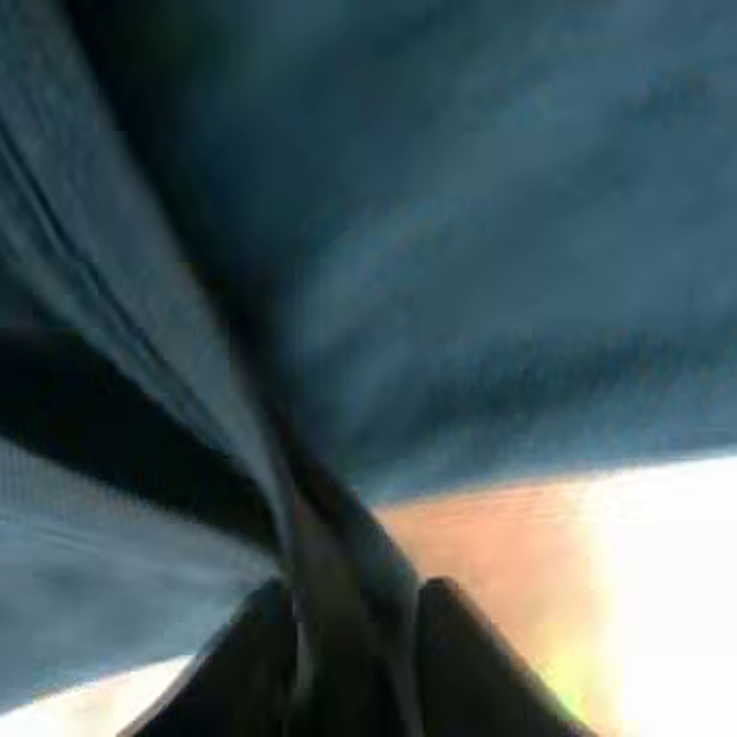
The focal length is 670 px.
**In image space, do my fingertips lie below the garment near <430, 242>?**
yes

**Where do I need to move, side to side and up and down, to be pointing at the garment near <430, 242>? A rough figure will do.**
right by 1 centimetre / up by 4 centimetres

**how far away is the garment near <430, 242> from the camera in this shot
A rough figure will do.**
about 12 centimetres

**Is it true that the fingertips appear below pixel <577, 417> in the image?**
yes

